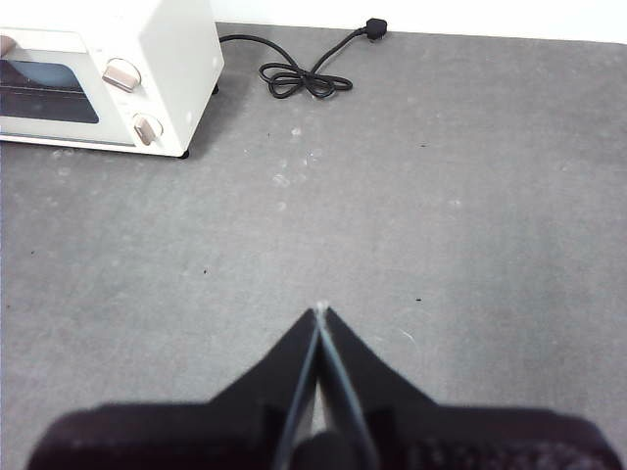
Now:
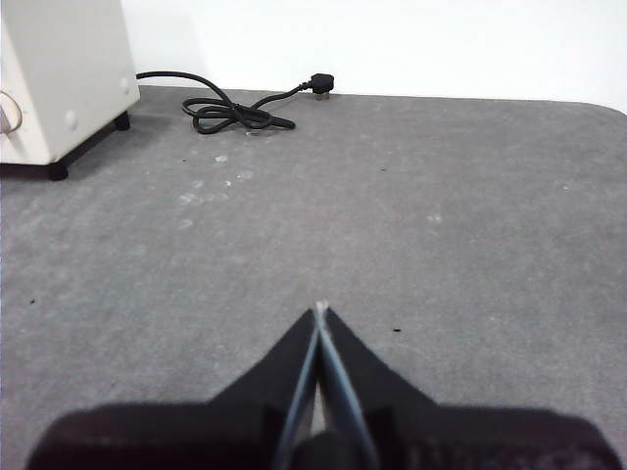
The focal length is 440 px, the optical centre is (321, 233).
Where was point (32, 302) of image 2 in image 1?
[205, 272]
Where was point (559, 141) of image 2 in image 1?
[579, 106]
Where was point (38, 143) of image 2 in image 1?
[174, 141]
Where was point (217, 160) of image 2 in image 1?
[293, 133]
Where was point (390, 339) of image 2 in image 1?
[414, 305]
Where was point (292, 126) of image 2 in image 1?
[350, 87]
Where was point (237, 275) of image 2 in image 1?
[321, 254]
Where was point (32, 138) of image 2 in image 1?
[169, 138]
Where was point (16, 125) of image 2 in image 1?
[159, 134]
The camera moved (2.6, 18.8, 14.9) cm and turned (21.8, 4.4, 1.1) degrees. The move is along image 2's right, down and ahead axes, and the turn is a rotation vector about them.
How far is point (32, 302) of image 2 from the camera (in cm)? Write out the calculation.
Same point in image 1: (205, 272)
Lens distortion: small
With the camera's turn undone = (205, 272) rotated by (-21.8, -4.4, -1.1) degrees = (154, 463)
Shift in y = 463 - 302 = 161 px
Pixels from centre = 463 - 233 = 230 px
Depth = (focal length · move down - pixels from centre · move ahead) / shift = (440 · 18.8 - 230 · 14.9) / 161 = (8272 - 3427) / 161 = 4845 / 161 = 30.1 cm
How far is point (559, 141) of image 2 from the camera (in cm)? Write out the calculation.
Same point in image 1: (579, 106)
Lens distortion: small
With the camera's turn undone = (579, 106) rotated by (-21.8, -4.4, -1.1) degrees = (527, 274)
Shift in y = 274 - 141 = 133 px
Pixels from centre = 274 - 233 = 41 px
Depth = (focal length · move down - pixels from centre · move ahead) / shift = (440 · 18.8 - 41 · 14.9) / 133 = (8272 - 610.9) / 133 = 7661.1 / 133 = 57.6 cm
